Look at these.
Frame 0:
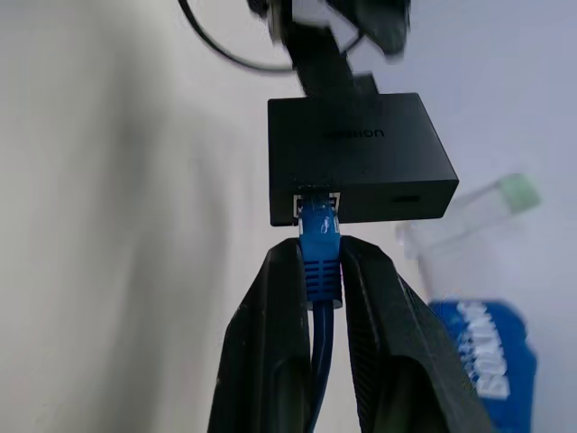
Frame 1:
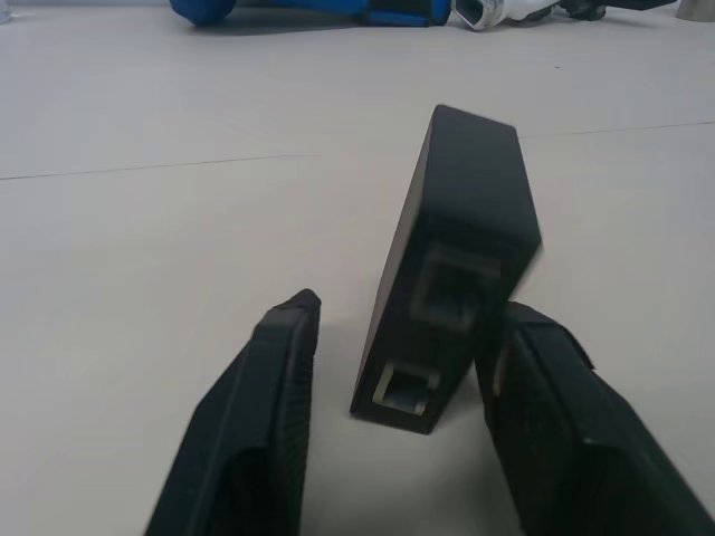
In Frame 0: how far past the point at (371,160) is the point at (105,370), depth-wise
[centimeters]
The distance from the camera to the point at (105,370) minus the distance to the point at (371,160) comes out to 4.9 centimeters.
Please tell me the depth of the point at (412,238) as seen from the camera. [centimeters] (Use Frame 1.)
The depth of the point at (412,238) is 7.4 centimeters.
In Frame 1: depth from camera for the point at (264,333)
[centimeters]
The camera's distance to the point at (264,333) comes out to 7.8 centimeters.
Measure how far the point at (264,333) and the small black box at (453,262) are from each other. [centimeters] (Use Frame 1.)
The distance from the point at (264,333) to the small black box at (453,262) is 3.5 centimeters.
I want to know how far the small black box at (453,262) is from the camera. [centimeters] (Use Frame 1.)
The distance from the camera to the small black box at (453,262) is 7.4 centimeters.
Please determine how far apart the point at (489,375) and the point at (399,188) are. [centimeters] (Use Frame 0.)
The segment joining the point at (489,375) and the point at (399,188) has a length of 54.8 centimeters.
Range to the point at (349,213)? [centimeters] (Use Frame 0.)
The picture puts the point at (349,213) at a depth of 11.5 centimeters.
